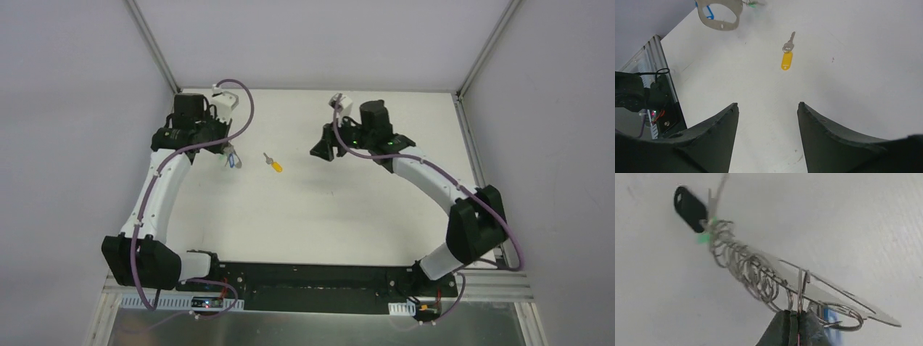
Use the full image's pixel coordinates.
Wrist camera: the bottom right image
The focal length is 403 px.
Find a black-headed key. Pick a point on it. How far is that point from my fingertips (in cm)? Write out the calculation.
Where the fingertips would meet: at (799, 321), depth ≈ 14.9 cm
Black-headed key: at (690, 206), depth ≈ 36.7 cm
Ahead = object depth - fingertip depth = 36.7 - 14.9 = 21.8 cm
Right of the fingertips ≈ -10.2 cm
Down from the fingertips ≈ -7.7 cm
Straight-line distance = √(ahead² + right² + down²) = √(21.8² + (-10.2)² + (-7.7)²) = 25.3 cm
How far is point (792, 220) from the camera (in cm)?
36.0
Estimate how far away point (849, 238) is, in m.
0.356
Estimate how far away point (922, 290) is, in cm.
35.4
